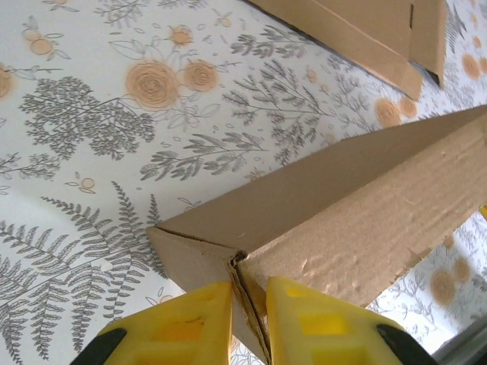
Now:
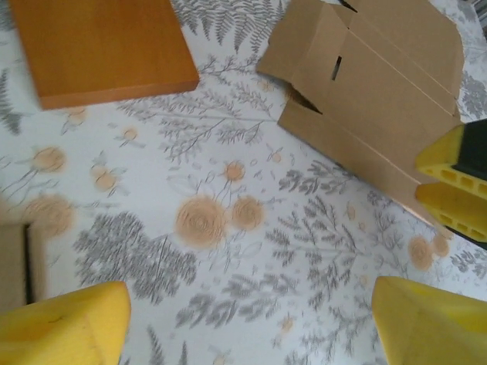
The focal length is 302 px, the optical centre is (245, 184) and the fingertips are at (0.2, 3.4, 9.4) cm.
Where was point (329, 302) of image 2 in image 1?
[297, 157]
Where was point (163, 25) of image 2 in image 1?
out of view
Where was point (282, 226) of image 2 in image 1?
[240, 89]
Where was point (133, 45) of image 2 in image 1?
out of view
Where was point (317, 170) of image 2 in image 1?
[271, 35]
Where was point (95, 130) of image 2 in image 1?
out of view
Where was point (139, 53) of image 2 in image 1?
out of view
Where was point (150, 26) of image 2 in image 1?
out of view
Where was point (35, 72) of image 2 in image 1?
out of view
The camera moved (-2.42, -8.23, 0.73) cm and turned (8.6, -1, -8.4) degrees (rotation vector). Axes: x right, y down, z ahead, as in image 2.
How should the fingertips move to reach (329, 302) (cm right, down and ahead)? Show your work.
Match in image 1: (297, 157)
Lens distortion: small
With the camera's turn undone = (297, 157) rotated by (-8.6, 1, 8.4) degrees = (302, 211)
Disparity in y = 211 − 302 = -91 px
Pixels from centre = 211 − 184 = 27 px
Depth = (focal length × move down − pixels from centre × move ahead) / disparity = (302 × (-8.23) − 27 × 0.73) / (-91) = (-2485.46 − 19.71) / (-91) = -2505.17 / (-91) = 27.5 cm
Right of the camera ≈ 7.8 cm
Down from the camera ≈ 10.9 cm
Offset = (right, down, depth) − fingertips = (7.8, 10.9, 27.5) − (0.2, 3.4, 9.4) = (7.6, 7.5, 18.1) cm
Would the fingertips close on that exact spot? no
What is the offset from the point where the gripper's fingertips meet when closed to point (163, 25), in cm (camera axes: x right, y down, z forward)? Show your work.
Match in image 1: out of view, so can't triangulate
Estimated depth ≈ 25.3 cm
Right of the camera ≈ -6.9 cm
Down from the camera ≈ -13.5 cm
Offset = (right, down, depth) − fingertips = (-6.9, -13.5, 25.3) − (0.2, 3.4, 9.4) = (-7.1, -16.9, 15.9) cm
Would the fingertips close on that exact spot? no
